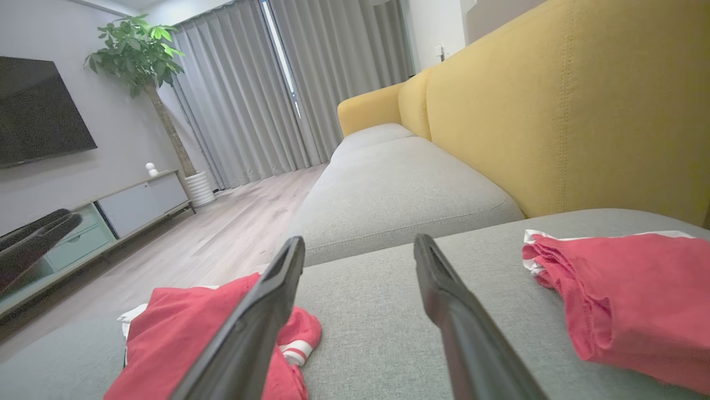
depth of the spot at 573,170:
0.46 meters
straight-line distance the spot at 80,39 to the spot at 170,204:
1.67 meters
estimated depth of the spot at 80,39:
2.31 meters
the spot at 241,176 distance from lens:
3.77 meters
